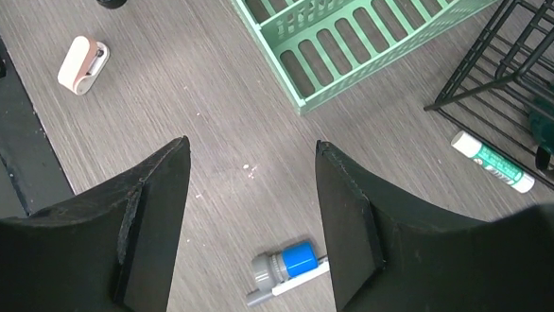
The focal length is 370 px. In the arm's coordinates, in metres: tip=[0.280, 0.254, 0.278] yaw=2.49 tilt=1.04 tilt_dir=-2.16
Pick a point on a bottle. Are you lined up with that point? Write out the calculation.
Bottle: pixel (465, 143)
Where the gripper would land if it went straight down: (277, 160)
Offset right in the image ≈ 0.191 m
Offset up in the image ≈ 0.019 m
Image right, in the arm's axes = (cos(yaw), sin(yaw)) = (cos(2.49), sin(2.49)) = (-0.795, 0.606)
Image up, in the arm's axes = (-sin(yaw), cos(yaw)) = (-0.606, -0.795)
Move = offset right × image right + offset up × image up = 0.191 × (-0.795, 0.606) + 0.019 × (-0.606, -0.795) = (-0.163, 0.101) m
New position = tip + move = (0.280, 0.254) + (-0.163, 0.101) = (0.117, 0.355) m
Distance to move = √((-0.163)² + 0.101²) = 0.192 m
Lined up (within 0.02 m)? 0.192 ≥ 0.02, so no
